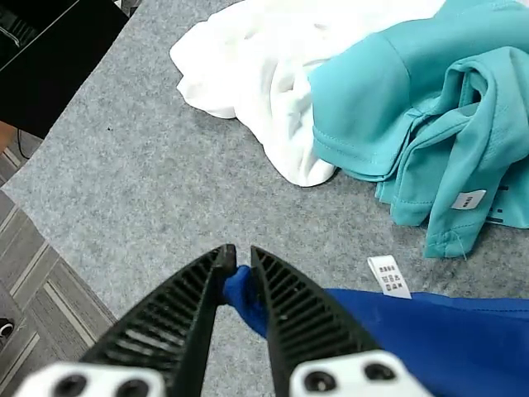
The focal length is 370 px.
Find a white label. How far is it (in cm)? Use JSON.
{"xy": [388, 275], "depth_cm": 25.1}
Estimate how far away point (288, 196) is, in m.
0.29
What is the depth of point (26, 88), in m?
0.92
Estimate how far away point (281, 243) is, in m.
0.29
